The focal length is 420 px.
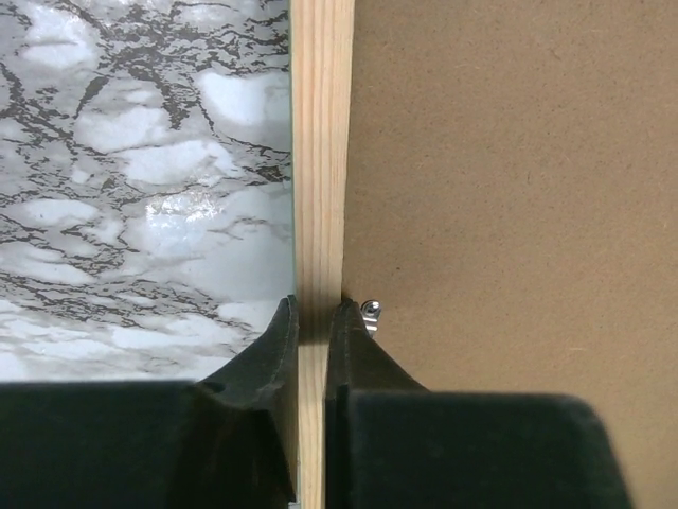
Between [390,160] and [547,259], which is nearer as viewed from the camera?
[390,160]

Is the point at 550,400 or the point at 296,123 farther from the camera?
the point at 296,123

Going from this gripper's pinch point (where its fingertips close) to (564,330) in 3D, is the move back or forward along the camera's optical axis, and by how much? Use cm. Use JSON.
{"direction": "forward", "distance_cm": 2.6}

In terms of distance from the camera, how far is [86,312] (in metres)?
0.150

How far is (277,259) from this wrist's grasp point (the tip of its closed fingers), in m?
0.025

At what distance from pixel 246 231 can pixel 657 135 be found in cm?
14.3

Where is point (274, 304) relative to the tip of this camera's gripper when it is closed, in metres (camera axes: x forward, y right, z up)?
(0.011, -0.019, 0.001)

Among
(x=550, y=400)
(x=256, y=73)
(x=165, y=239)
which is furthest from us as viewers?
(x=165, y=239)

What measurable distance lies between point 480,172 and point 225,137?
0.272 feet

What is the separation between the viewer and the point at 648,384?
0.200m

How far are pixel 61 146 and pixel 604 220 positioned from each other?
183mm

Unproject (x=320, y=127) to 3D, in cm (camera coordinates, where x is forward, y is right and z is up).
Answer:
(11.6, -0.6, 3.7)

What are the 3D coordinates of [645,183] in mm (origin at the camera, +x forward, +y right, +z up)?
(147, 109, 27)

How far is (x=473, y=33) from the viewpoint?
11.7 cm

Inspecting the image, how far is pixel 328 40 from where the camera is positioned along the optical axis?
0.347ft

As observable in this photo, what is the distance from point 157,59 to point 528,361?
180 millimetres

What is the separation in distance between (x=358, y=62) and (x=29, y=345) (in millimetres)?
155

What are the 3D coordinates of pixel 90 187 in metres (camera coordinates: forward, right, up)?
(0.128, -0.078, 0.023)

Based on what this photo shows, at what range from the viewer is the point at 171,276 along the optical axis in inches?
5.81

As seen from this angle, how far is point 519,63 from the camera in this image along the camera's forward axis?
0.122 metres

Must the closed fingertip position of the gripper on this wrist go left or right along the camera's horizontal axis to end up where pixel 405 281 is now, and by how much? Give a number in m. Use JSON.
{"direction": "right", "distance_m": 0.030}

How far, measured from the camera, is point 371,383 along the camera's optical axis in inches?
3.07

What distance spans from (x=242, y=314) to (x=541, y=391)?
0.465 feet

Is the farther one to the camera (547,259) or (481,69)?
(547,259)

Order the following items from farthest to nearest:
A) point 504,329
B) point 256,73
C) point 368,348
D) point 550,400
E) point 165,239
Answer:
point 504,329 → point 165,239 → point 256,73 → point 368,348 → point 550,400

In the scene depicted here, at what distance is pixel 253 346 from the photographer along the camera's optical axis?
10.0cm

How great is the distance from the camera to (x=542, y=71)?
124 millimetres
